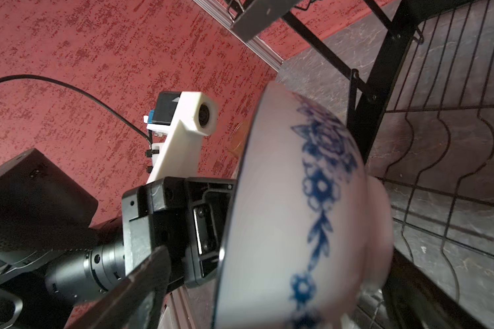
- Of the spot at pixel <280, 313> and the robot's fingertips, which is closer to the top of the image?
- the robot's fingertips
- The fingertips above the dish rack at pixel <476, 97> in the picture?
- no
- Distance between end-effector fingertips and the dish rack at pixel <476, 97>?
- 26.6 cm
